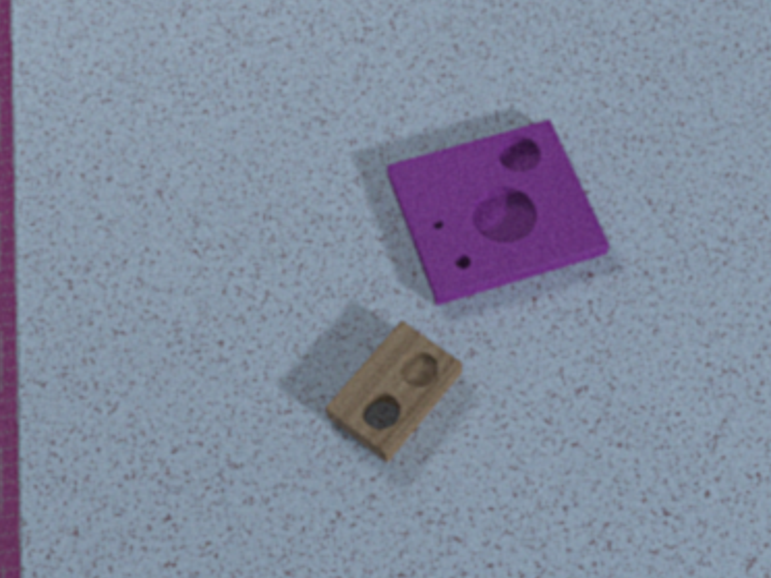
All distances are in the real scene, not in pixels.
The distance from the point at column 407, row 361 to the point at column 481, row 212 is 10.6 centimeters.
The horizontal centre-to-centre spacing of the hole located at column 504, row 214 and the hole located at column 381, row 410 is 13.8 centimeters.
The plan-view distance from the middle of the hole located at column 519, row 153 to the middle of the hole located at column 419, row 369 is 15.0 centimeters.
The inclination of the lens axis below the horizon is 63 deg.
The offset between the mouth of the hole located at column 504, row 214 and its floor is 0.9 centimeters.
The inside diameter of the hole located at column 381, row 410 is 2.1 centimeters.
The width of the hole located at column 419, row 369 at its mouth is 2.1 centimeters.
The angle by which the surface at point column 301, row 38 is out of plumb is 90 deg.
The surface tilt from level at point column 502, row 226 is 0 deg.
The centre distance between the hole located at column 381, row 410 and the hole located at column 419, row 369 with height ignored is 3.1 centimeters.
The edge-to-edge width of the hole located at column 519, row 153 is 2.5 centimeters.
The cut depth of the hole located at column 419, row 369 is 0.5 centimeters.
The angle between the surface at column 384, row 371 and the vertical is 90 deg.
